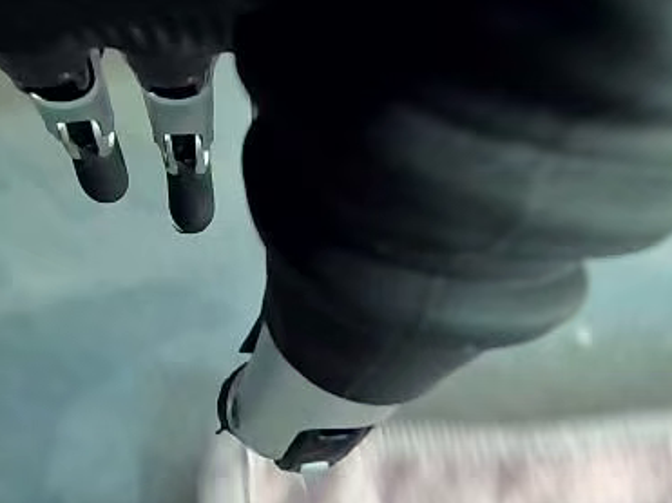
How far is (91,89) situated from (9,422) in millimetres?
137

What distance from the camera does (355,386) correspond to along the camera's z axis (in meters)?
0.08

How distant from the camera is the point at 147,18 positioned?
79 mm

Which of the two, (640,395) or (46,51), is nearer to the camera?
(46,51)

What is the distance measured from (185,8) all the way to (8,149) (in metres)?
0.16

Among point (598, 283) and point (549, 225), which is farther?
point (598, 283)

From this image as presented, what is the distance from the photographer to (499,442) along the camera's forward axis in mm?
178

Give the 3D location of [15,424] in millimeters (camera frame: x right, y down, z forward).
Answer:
(-122, 66, 192)

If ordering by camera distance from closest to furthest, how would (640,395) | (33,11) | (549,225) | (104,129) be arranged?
(549,225) < (33,11) < (104,129) < (640,395)

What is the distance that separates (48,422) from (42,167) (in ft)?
0.32

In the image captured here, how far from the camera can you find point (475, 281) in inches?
2.53

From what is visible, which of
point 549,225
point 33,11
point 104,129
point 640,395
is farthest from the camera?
point 640,395

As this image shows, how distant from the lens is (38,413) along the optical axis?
0.19 m

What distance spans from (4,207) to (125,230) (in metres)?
0.05

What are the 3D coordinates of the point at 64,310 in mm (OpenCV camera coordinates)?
(-101, 22, 194)

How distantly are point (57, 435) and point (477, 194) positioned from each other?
0.639ft

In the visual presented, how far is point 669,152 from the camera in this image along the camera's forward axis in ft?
0.19

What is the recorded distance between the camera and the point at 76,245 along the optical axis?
194 millimetres

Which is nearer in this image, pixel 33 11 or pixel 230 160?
pixel 33 11

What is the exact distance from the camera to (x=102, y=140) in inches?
5.96

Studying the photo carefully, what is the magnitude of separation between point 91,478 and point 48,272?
0.08m

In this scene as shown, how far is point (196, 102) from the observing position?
13.3 centimetres

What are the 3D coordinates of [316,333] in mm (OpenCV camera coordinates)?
(-3, 11, 74)
